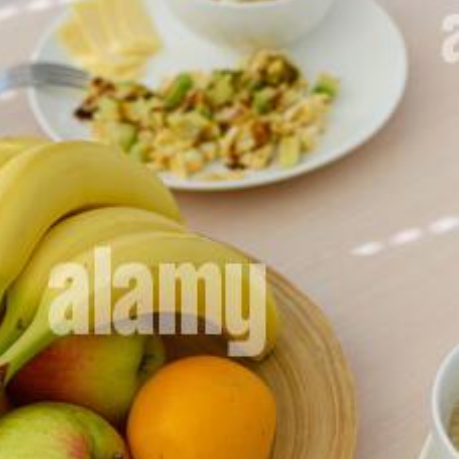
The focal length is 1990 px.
The camera sees the bunch of bananas at a depth of 100cm.
The estimated distance from the bunch of bananas at pixel [19, 252] to the white saucer at pixel [327, 49] is 38cm.
Comparing how far the white saucer at pixel [327, 49] and the orange at pixel [202, 429] are from the camera, the nearer is the orange.
